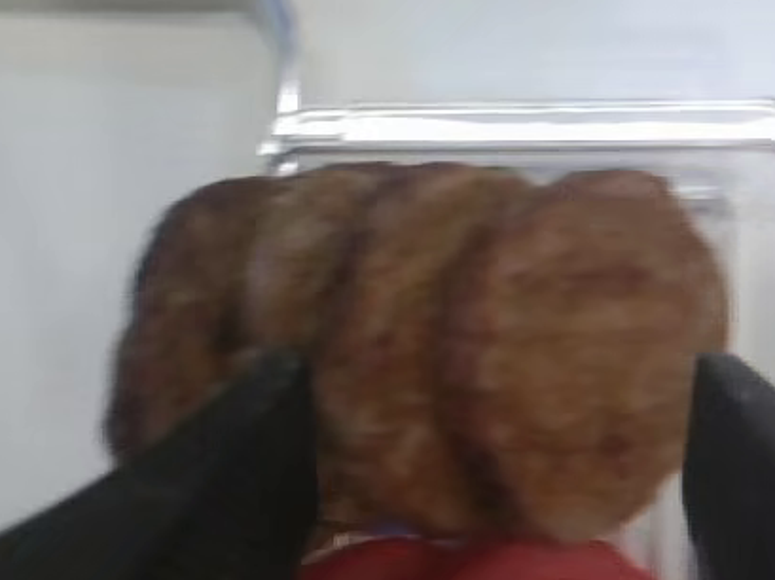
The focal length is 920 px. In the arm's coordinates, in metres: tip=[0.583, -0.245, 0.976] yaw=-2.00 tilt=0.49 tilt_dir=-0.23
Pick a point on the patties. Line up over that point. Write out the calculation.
Patties: pixel (450, 347)
Where the gripper would land: (539, 380)
Offset right in the image: about -0.019 m
Offset up in the image: about 0.008 m
Image right, in the arm's axes = (cos(yaw), sin(yaw)) = (cos(-2.00), sin(-2.00)) = (-0.416, -0.909)
Image up, in the arm's axes = (-sin(yaw), cos(yaw)) = (0.909, -0.416)
Move = offset right * image right + offset up * image up = -0.019 * (-0.416, -0.909) + 0.008 * (0.909, -0.416) = (0.015, 0.014) m
Goal = tip + move = (0.583, -0.245) + (0.015, 0.014) = (0.598, -0.231) m
Length of the move = sqrt(0.015^2 + 0.014^2) = 0.021 m
Lined up before the move (within 0.02 m)? 0.021 >= 0.02, so no
